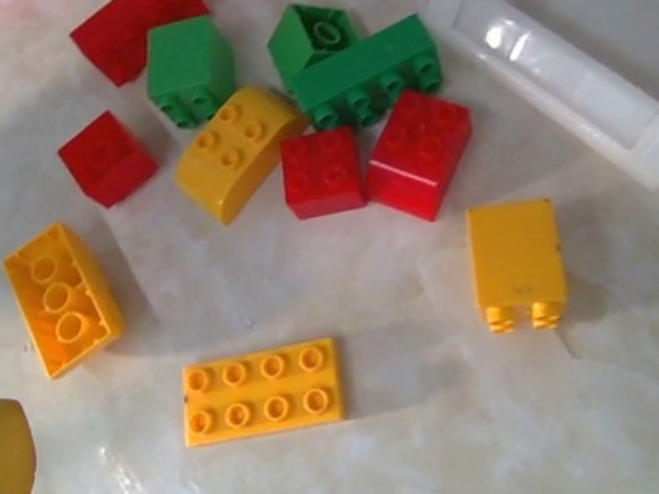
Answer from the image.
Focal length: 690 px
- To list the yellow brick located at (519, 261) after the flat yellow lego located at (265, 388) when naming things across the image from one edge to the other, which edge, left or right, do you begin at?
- Left.
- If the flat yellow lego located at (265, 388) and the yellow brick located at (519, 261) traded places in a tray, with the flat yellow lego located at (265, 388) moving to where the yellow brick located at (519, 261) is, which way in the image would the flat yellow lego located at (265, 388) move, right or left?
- Right.
